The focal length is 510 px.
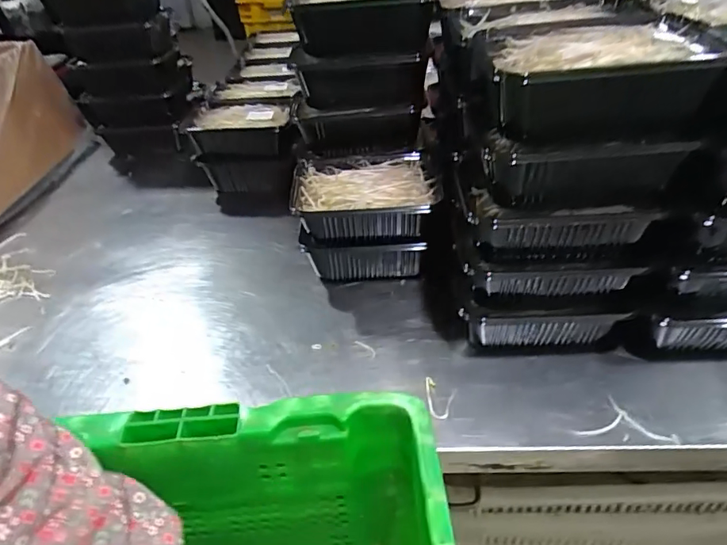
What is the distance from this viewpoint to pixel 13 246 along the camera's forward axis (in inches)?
30.25

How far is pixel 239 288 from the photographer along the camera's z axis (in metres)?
0.674

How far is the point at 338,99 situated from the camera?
75.7 cm

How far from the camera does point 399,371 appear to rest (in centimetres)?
54.2

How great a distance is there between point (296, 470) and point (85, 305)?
405mm

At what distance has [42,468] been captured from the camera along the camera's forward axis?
0.348 m

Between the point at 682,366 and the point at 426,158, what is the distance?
0.380 m

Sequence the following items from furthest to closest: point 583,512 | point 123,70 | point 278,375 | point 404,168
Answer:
point 123,70 → point 583,512 → point 404,168 → point 278,375

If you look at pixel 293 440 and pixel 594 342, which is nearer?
pixel 293 440

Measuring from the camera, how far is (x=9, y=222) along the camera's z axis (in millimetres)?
808

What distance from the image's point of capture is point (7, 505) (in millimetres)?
337

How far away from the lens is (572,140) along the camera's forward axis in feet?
1.369

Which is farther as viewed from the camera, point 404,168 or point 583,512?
point 583,512

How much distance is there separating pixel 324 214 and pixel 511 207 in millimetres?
213

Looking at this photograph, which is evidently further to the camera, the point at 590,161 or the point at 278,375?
the point at 278,375

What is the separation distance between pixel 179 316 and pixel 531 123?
0.463 meters

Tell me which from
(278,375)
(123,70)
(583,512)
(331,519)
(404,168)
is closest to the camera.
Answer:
(331,519)

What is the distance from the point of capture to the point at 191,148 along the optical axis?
1.000 meters

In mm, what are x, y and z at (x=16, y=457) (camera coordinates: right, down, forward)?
(-235, 125, 342)

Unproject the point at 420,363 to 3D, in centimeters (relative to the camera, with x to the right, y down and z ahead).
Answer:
(6.2, 9.9, 55.3)

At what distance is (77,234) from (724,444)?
88.0 cm

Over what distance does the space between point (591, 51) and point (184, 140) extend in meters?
0.797

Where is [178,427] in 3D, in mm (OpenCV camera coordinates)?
(-149, 125, 409)
